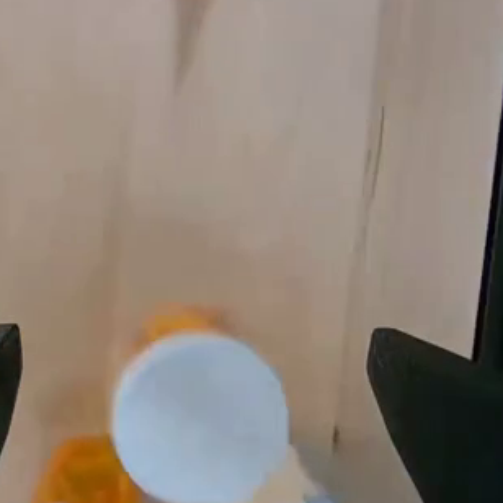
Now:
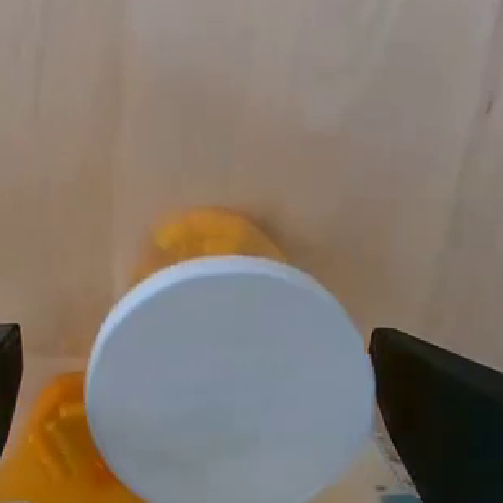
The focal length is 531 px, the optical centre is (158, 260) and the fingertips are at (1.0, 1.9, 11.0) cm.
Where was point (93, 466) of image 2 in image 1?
[105, 494]
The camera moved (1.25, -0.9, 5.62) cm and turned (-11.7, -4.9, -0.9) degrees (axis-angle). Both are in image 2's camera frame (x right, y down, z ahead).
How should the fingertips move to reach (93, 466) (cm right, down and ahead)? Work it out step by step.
Match in image 1: (105, 494)
Lens distortion: small
Corrected for the turn = (105, 494) rotated by (11.7, 4.9, 0.9) degrees = (150, 372)
Disparity in y = 372 - 466 = -94 px
Pixels from centre = 372 - 260 = 112 px
Depth = (focal length * move down - pixels from centre * move ahead) / disparity = (531 * (-0.9) - 112 * 5.62) / (-94) = (-477.9 - 629.44) / (-94) = -1107.34 / (-94) = 11.8 cm
Right of the camera = (x - centre x) * depth / focal length = (93 - 158) * 11.8 / 531 = -1.4 cm
Down from the camera = (y - centre y) * depth / focal length = (466 - 260) * 11.8 / 531 = 4.6 cm
From the fingertips = (right, down, depth) - fingertips = (-1.4, 4.6, 11.8) - (1.0, 1.9, 11.0) = (-2.4, 2.7, 0.8) cm
Between the fingers? no
